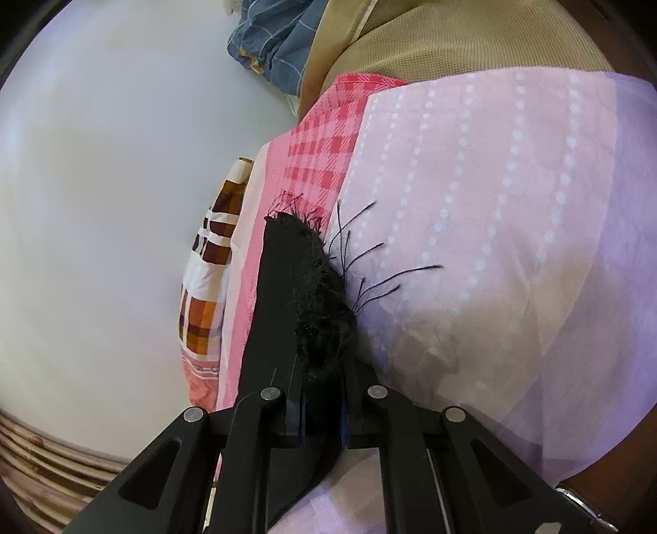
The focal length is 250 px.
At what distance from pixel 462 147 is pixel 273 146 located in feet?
1.131

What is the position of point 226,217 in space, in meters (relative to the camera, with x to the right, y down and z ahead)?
(-0.234, -0.144, 0.548)

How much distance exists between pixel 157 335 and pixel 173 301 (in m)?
0.150

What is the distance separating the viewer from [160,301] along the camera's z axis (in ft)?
2.223

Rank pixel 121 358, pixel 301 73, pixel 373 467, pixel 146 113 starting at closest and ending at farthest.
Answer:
pixel 373 467 < pixel 301 73 < pixel 146 113 < pixel 121 358

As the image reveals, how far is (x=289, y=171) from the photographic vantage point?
0.245 meters

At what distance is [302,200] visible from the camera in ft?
0.641

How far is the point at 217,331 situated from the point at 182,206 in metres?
0.362

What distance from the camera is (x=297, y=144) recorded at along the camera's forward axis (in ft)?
0.766

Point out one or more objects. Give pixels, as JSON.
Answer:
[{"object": "frayed hem", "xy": [312, 263]}]

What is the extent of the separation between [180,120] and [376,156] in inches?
27.20

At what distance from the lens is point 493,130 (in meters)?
0.054

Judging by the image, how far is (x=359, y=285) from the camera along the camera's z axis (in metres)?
0.115

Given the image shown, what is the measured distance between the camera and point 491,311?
0.060 meters

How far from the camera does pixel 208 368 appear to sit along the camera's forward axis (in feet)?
2.133

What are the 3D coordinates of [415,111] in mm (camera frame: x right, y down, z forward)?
(36, -68, 82)

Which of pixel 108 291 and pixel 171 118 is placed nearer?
pixel 171 118

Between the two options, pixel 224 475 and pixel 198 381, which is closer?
pixel 224 475
